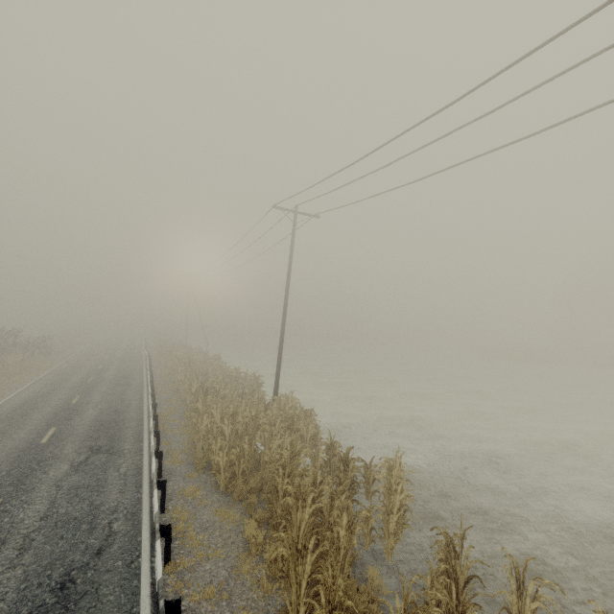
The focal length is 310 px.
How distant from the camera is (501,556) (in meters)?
7.88

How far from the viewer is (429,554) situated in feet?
25.9

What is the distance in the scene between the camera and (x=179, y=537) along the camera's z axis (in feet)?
25.4

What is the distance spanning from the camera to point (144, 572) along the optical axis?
21.3ft

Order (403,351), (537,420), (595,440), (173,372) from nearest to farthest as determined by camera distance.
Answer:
(595,440)
(537,420)
(173,372)
(403,351)

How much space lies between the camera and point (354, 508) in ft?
31.5

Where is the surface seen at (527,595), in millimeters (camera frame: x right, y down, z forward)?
(3706, 4853, 5168)

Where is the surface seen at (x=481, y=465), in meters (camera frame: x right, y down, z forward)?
(7.32, 6.67, 12.90)

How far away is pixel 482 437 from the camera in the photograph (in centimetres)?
1627

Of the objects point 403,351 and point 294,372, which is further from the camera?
point 403,351

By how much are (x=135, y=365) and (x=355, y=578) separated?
29587 millimetres

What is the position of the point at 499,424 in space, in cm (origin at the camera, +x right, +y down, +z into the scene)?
(1180, 721, 1883)

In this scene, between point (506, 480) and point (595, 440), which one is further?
point (595, 440)

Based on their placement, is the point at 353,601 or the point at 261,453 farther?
the point at 261,453

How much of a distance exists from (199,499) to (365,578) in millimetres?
5169

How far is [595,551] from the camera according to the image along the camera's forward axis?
823 centimetres

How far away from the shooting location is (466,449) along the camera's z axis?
14578 millimetres

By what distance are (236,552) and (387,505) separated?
13.1 ft

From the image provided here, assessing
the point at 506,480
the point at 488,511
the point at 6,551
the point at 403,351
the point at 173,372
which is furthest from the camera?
the point at 403,351

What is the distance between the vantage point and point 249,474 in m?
10.5

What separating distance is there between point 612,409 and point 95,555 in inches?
1317
